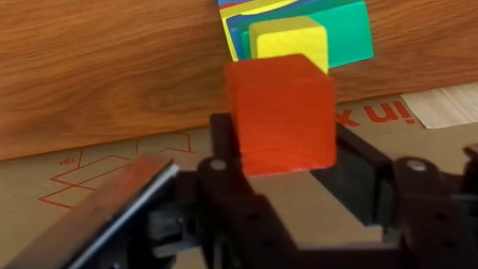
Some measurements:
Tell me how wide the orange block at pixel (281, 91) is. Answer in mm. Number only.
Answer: 32
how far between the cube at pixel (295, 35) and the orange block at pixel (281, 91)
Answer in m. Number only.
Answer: 0.066
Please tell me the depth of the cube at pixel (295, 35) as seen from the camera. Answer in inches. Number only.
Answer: 7.8
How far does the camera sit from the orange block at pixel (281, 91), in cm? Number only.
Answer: 13.9
